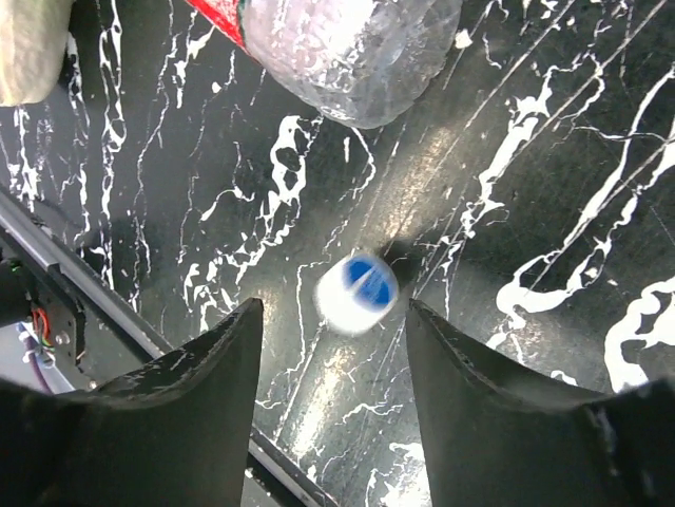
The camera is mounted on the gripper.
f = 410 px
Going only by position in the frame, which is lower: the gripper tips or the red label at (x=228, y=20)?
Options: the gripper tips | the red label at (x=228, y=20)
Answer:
the gripper tips
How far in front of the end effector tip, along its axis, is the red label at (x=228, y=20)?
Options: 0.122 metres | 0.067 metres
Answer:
0.067 metres
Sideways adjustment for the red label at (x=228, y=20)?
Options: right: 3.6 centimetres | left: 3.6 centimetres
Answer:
left: 3.6 centimetres
